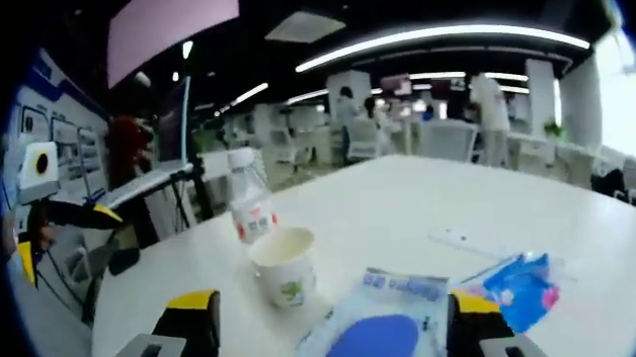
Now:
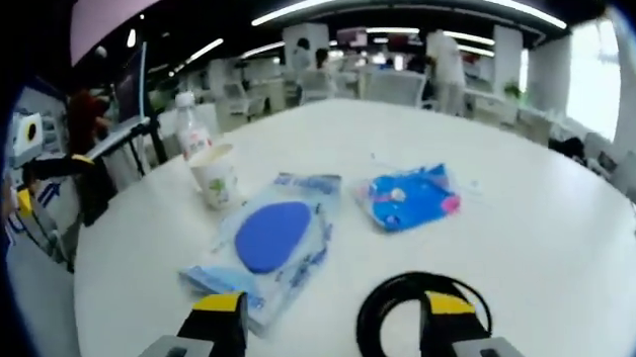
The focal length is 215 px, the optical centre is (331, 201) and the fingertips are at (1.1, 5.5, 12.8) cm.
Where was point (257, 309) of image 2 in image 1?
out of view
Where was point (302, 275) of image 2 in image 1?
out of view
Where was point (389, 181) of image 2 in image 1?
[499, 281]
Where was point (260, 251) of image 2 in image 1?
out of view
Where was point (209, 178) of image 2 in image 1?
[282, 281]
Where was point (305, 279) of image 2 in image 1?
out of view
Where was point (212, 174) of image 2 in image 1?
[286, 276]
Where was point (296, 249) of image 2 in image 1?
out of view
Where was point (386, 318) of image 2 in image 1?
out of view
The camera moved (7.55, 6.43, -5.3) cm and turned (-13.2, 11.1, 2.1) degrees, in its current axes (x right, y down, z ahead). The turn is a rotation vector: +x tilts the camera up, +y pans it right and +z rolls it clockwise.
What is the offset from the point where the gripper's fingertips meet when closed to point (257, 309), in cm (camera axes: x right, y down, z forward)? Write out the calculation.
In image 1: out of view, so can't triangulate
Depth by eye: about 14.7 cm
Right of the camera: about -5.8 cm
Down from the camera: about 8.6 cm
From the fingertips = (right, down, depth) - fingertips = (-5.8, 8.6, 14.7) - (1.1, 5.5, 12.8) = (-6.9, 3.1, 1.9) cm
Between the fingers? no
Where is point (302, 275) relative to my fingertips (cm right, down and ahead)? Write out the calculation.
In image 1: out of view, so can't triangulate
Depth by eye: about 18.5 cm
Right of the camera: about -2.6 cm
Down from the camera: about 6.7 cm
From the fingertips = (right, down, depth) - fingertips = (-2.6, 6.7, 18.5) - (1.1, 5.5, 12.8) = (-3.7, 1.2, 5.7) cm
Between the fingers? no
